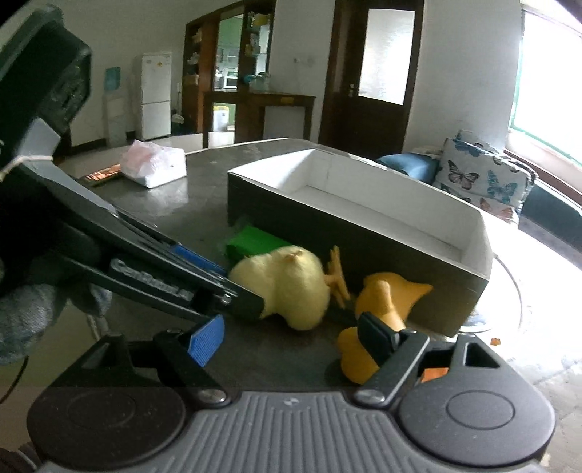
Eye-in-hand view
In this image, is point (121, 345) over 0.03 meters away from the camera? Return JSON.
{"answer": true}
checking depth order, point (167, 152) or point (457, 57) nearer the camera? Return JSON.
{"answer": "point (167, 152)"}
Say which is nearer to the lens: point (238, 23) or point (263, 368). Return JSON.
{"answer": "point (263, 368)"}
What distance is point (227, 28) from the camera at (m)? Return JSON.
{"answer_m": 3.00}
